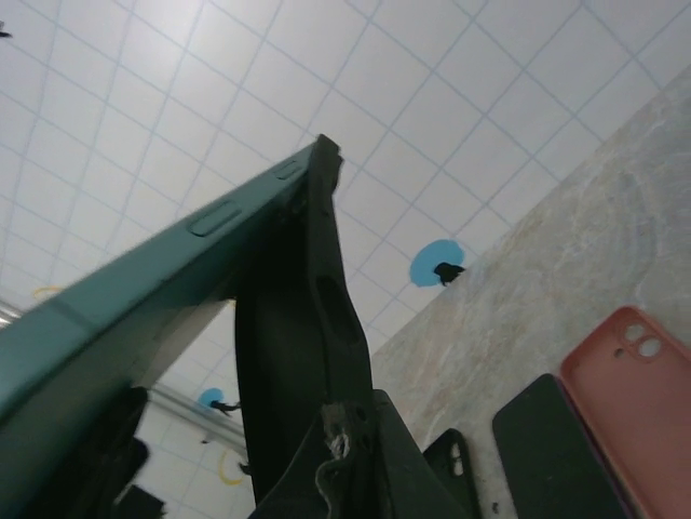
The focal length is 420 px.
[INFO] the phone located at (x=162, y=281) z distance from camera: 3 inches.
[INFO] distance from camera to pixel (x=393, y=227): 23 inches.
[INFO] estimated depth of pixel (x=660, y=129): 15 inches.
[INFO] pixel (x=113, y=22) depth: 19 inches.
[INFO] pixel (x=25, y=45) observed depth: 20 inches.
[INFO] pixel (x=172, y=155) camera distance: 22 inches.
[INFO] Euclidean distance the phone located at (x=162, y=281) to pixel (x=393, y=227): 20 inches.
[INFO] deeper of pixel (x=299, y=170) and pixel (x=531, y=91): Pixel (x=531, y=91).
